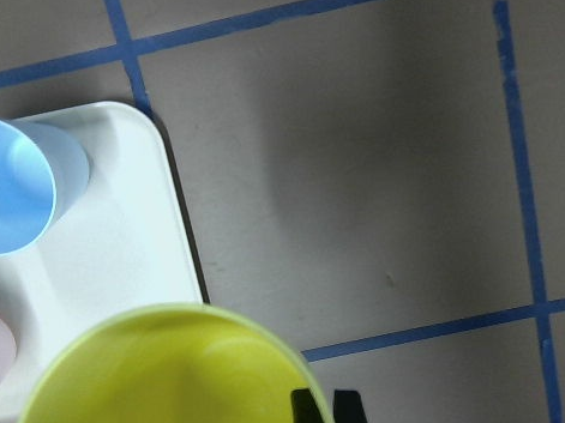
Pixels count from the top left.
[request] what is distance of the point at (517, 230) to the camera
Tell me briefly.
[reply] In this image, the depth of the point at (517, 230) is roughly 386 mm.
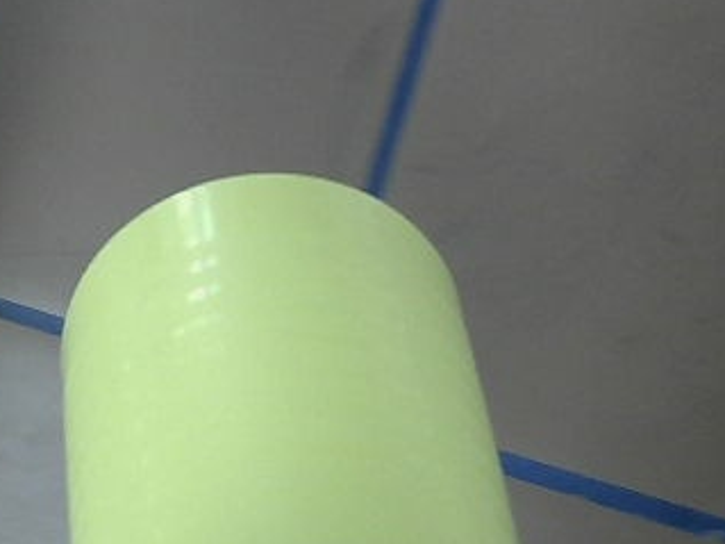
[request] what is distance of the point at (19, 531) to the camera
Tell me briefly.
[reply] In this image, the depth of the point at (19, 531) is roughly 506 mm.
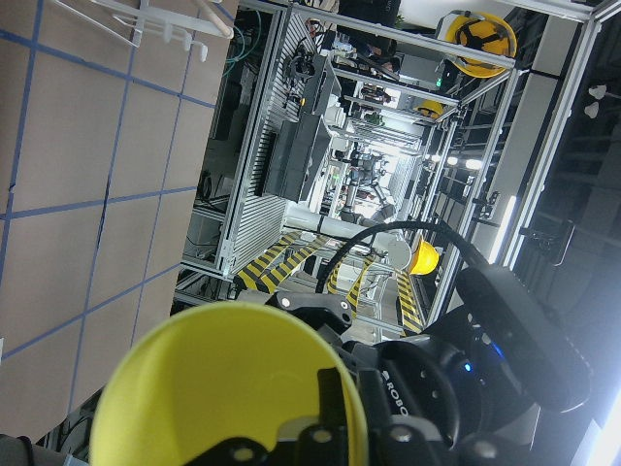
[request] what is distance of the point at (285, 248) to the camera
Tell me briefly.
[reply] In this image, the depth of the point at (285, 248) is roughly 2701 mm.
